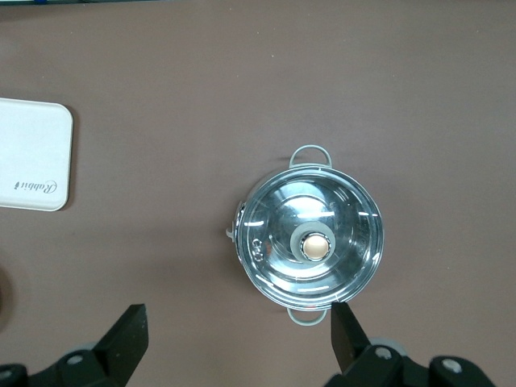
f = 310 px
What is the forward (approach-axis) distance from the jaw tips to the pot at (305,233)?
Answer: 30 cm.
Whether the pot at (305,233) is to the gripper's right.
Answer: Yes.
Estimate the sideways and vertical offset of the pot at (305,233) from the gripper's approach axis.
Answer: 8 cm to the right, then 3 cm down.
